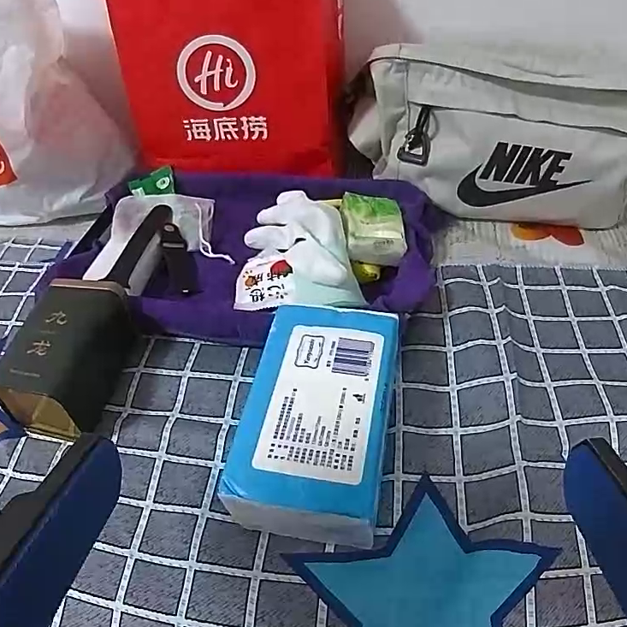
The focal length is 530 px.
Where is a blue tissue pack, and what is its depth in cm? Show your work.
Location: (312, 417)
Edges: (242, 411), (387, 432)
Size in the image = sqrt((387 - 242)^2 + (432 - 411)^2) = 147 px
Physical size: about 9.0 cm
Distance = focal length * physical size / size in the image = 530 * 9.0 / 147 = 32.4 cm
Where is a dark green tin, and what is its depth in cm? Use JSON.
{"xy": [64, 353], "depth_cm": 34.7}
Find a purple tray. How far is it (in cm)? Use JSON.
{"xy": [197, 315], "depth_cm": 42.0}
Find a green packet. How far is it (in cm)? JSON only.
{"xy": [374, 229], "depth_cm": 46.7}
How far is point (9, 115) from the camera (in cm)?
44.6
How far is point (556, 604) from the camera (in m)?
0.261
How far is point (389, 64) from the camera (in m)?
0.500
